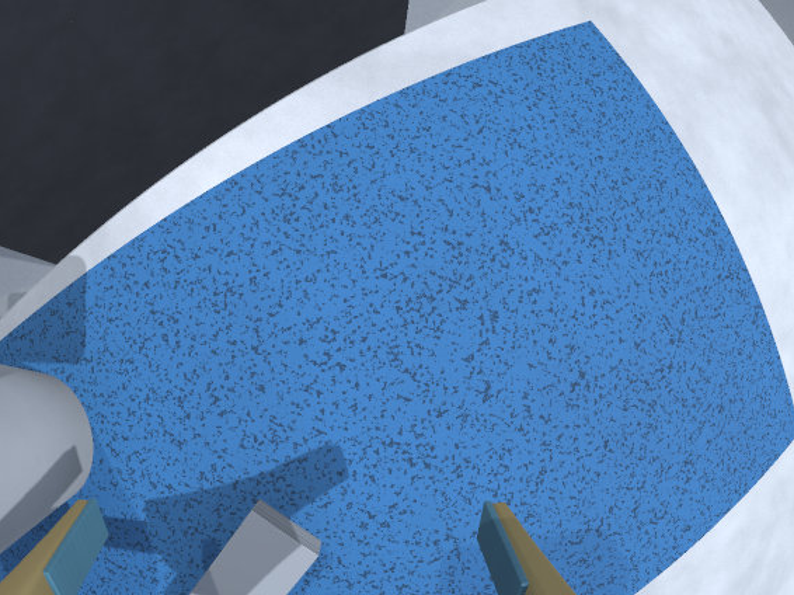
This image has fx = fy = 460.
Please say if the block @ (250, 577) is on the left or right of the tool. Left
What would it take, sideways and vertically, for the arm to point at the surface at (435, 373)? 53 millimetres right and 14 millimetres up
how much do we shift the wrist sideways to center the fingers on the surface at (467, 206) 69 millimetres right
